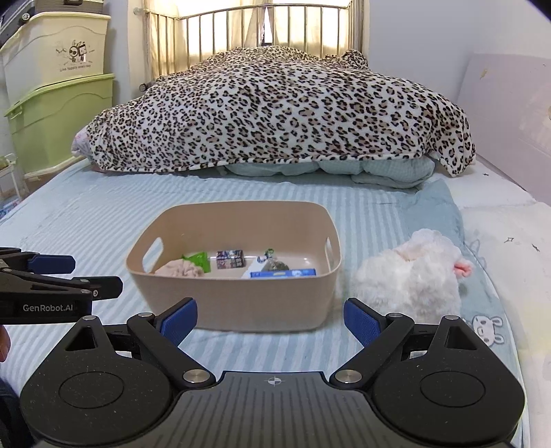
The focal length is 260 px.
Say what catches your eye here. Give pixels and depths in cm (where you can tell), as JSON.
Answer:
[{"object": "white fluffy plush toy", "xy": [413, 280], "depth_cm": 28.6}, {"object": "beige plastic basket", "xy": [241, 304], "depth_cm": 30.9}, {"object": "leopard-print blanket", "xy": [275, 114], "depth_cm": 67.1}, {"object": "pale headboard panel", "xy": [510, 120]}]

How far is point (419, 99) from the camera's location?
0.569 metres

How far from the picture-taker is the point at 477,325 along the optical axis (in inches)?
12.60

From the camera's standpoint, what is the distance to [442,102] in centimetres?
55.9

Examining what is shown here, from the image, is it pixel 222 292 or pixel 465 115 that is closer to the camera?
pixel 222 292

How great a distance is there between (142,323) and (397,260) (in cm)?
35.1

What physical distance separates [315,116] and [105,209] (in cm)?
67.3

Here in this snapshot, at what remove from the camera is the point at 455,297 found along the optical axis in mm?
248

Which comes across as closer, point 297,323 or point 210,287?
point 210,287

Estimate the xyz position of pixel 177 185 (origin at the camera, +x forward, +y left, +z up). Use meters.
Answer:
(0.763, 0.312, 0.176)

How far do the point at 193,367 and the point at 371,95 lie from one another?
76.4 cm

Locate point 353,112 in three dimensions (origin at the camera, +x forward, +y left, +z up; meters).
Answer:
(0.632, -0.219, 0.361)

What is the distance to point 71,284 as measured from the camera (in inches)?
5.03

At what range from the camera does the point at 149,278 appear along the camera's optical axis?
0.959 ft

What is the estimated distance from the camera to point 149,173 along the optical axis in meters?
0.845

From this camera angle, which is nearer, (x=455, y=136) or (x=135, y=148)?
(x=455, y=136)

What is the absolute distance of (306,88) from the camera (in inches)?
25.68

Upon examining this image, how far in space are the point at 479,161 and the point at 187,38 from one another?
86.07 inches
